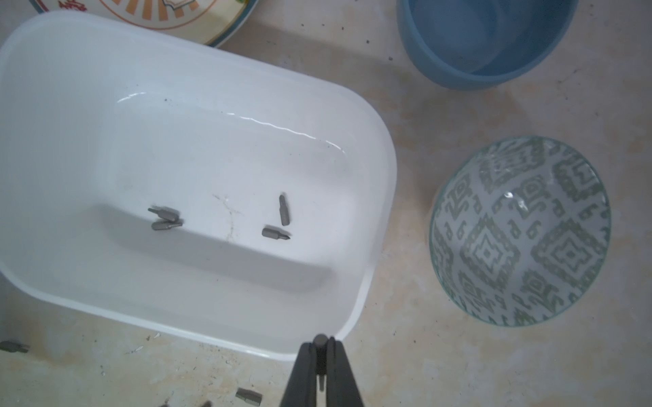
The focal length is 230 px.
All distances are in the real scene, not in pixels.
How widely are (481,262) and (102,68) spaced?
31.8 cm

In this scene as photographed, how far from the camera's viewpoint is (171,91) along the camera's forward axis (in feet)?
0.629

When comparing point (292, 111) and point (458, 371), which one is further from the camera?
point (458, 371)

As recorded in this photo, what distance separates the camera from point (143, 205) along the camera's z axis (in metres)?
0.202

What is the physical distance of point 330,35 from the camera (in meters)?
0.193

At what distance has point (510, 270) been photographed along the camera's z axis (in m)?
0.189

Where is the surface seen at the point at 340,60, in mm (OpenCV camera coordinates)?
(16, -122, 195)

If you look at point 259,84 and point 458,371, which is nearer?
point 259,84

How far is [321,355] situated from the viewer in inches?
3.51

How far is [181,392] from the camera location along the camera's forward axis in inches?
8.67

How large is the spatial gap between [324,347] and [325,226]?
0.120 metres

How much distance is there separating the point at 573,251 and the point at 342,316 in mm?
172

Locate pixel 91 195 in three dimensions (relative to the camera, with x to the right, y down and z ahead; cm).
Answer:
(-19.5, -1.4, 19.3)

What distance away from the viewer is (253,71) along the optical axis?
138 millimetres

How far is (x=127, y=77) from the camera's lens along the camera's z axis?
0.563 ft

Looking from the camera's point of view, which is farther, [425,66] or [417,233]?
[417,233]

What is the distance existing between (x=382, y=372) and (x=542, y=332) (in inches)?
6.14
